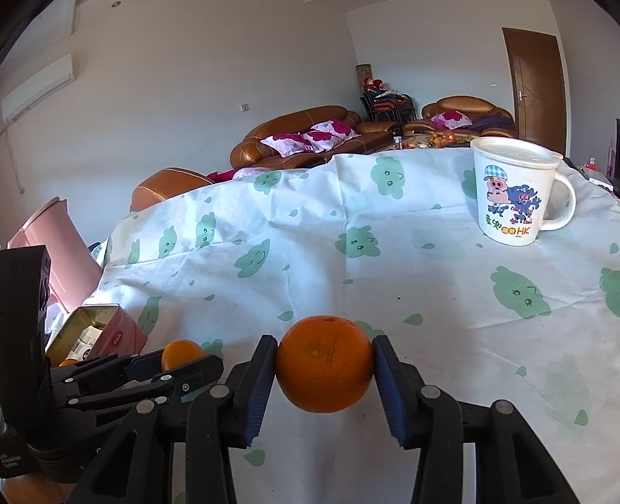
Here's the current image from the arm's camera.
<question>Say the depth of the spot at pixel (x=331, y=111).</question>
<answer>124.9 inches</answer>
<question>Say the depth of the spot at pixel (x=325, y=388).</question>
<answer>3.6 inches</answer>
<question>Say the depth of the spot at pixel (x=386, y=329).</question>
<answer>6.6 inches</answer>
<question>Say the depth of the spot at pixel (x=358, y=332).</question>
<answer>4.3 inches</answer>
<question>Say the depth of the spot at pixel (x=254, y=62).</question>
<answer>97.7 inches</answer>
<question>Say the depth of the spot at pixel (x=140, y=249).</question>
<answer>16.6 inches</answer>
